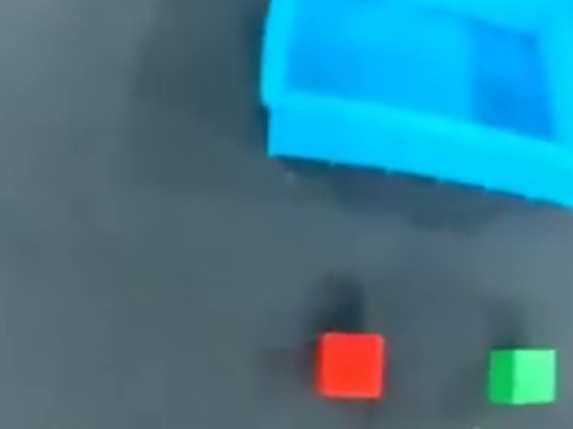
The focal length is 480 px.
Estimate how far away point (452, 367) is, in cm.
25.7
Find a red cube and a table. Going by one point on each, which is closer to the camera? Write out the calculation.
Red cube: at (349, 364), depth ~ 22.9 cm
Table: at (82, 241), depth ~ 26.5 cm
Comparison: 22.9 < 26.5
Closer to the camera: red cube
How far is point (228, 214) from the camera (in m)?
0.272
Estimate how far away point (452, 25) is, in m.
0.306
